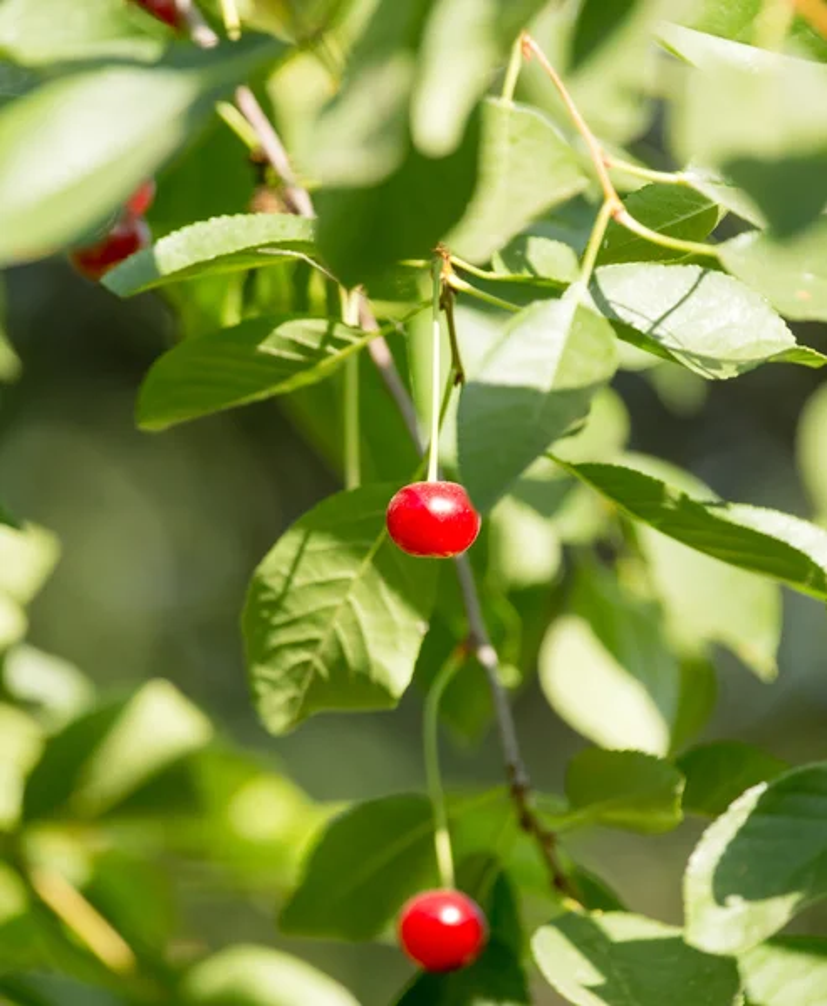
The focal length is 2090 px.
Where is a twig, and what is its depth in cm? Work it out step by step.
Pixel: (84, 921)
Edges: (34, 871), (135, 971)
Span in pixels = sqrt((135 - 34)^2 + (971 - 871)^2) = 142 px
Real span ≈ 3.3 cm
Distance from the camera = focal length * real span / span in pixels = 2090 * 3.3 / 142 = 48.6 cm
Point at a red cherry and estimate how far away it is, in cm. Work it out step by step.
Pixel: (433, 518)
Edges: (388, 513), (478, 525)
Span in pixels = sqrt((478 - 388)^2 + (525 - 513)^2) = 91 px
Real span ≈ 1.5 cm
Distance from the camera = focal length * real span / span in pixels = 2090 * 1.5 / 91 = 34.5 cm
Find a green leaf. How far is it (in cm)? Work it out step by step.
Pixel: (336, 612)
Edges: (284, 731), (383, 487)
Span in pixels = sqrt((383 - 284)^2 + (731 - 487)^2) = 263 px
Real span ≈ 4.7 cm
Distance from the camera = focal length * real span / span in pixels = 2090 * 4.7 / 263 = 37.3 cm
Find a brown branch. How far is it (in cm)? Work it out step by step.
Pixel: (463, 565)
Edges: (188, 22), (571, 894)
Span in pixels = sqrt((571 - 188)^2 + (894 - 22)^2) = 952 px
Real span ≈ 18.5 cm
Distance from the camera = focal length * real span / span in pixels = 2090 * 18.5 / 952 = 40.6 cm
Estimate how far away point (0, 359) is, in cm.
44.7
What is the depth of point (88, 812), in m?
0.486
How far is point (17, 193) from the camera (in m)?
0.267
